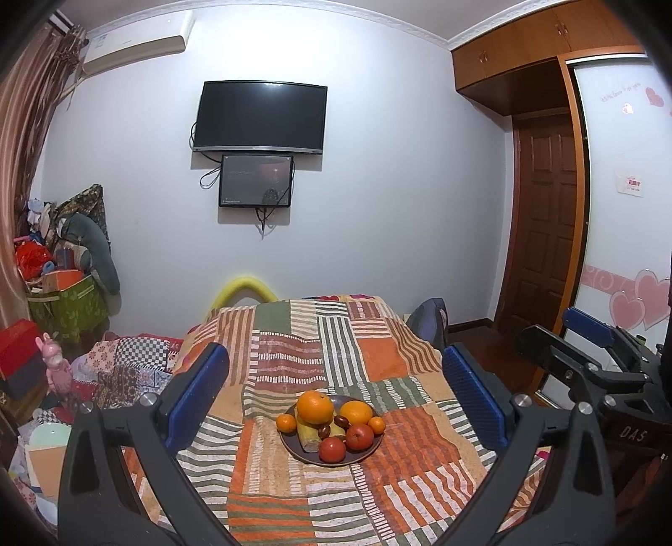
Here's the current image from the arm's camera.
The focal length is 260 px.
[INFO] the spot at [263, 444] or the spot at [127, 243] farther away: The spot at [127, 243]
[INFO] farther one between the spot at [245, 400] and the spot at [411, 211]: The spot at [411, 211]
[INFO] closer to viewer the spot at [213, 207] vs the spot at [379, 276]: The spot at [213, 207]
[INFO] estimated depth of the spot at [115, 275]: 110.0 cm
